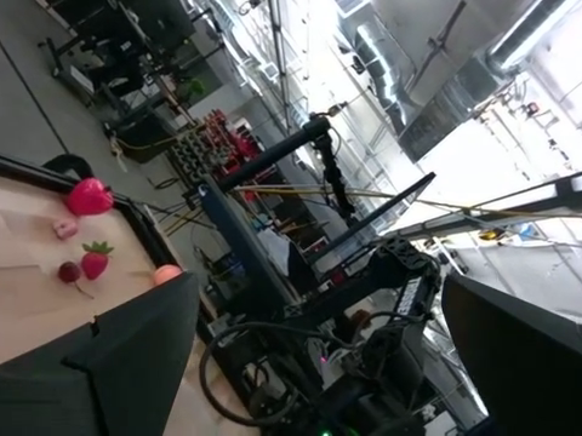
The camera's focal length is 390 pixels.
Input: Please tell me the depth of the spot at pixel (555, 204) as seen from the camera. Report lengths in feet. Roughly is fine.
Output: 9 feet
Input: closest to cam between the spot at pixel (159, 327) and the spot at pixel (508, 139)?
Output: the spot at pixel (159, 327)
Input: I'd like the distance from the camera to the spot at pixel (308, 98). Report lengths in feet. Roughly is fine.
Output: 16 feet
